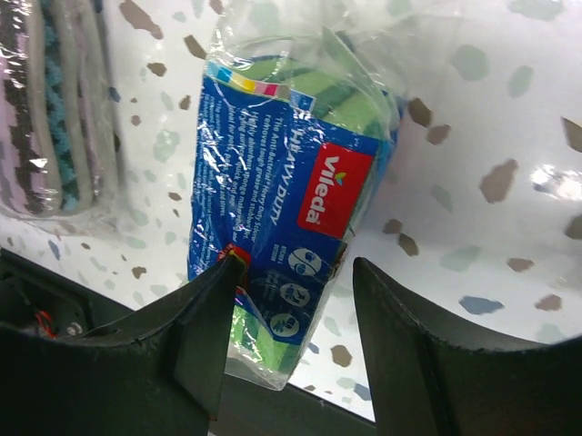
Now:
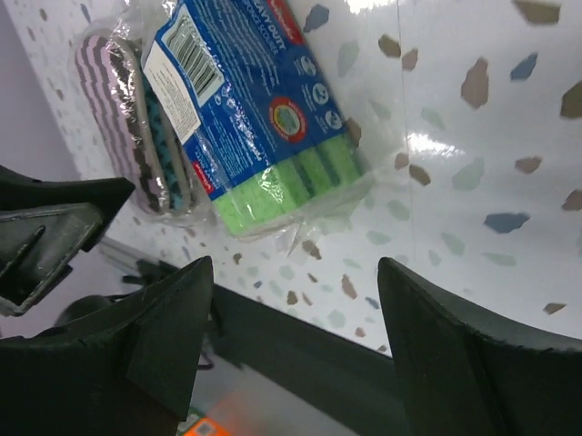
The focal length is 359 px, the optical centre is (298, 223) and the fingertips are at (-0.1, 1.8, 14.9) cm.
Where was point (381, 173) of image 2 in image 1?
[366, 232]
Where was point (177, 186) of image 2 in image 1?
[76, 185]
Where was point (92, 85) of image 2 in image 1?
out of view
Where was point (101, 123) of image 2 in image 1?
out of view
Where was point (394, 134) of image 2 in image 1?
[394, 201]
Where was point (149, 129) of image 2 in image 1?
[44, 101]
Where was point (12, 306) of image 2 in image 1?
out of view
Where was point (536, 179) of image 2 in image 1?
[522, 277]
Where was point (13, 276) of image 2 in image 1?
out of view
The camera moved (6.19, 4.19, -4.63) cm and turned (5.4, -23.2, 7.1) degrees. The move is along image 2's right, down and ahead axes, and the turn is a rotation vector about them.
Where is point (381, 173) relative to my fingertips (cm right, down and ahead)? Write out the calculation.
Same point in image 1: (366, 232)
Lens distortion: small
Corrected for the turn = (366, 232) rotated by (-5.4, 23.2, -7.1) degrees = (543, 251)
Shift in x = 543 - 381 = 162 px
Pixels from centre = 543 - 298 = 245 px
Depth = (focal length * move right - pixels from centre * move ahead) / shift = (359 * 6.19 - 245 * (-4.63)) / 162 = (2222.21 - (-1134.35)) / 162 = 3356.56 / 162 = 20.7 cm
Right of the camera = (x - centre x) * depth / focal length = (381 - 298) * 20.7 / 359 = 4.8 cm
Down from the camera = (y - centre y) * depth / focal length = (173 - 223) * 20.7 / 359 = -2.9 cm
Offset = (right, down, depth) - fingertips = (4.8, -2.9, 20.7) - (-0.1, 1.8, 14.9) = (4.9, -4.7, 5.8) cm
Would the fingertips close on that exact spot? no
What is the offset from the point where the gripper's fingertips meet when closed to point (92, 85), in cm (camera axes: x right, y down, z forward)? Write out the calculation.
Same point in image 1: out of view, so can't triangulate
Depth by eye ~ 28.8 cm
Right of the camera ~ -16.8 cm
Down from the camera ~ -11.2 cm
Offset = (right, down, depth) - fingertips = (-16.8, -11.2, 28.8) - (-0.1, 1.8, 14.9) = (-16.7, -13.0, 13.9) cm
Would the fingertips close on that exact spot? no
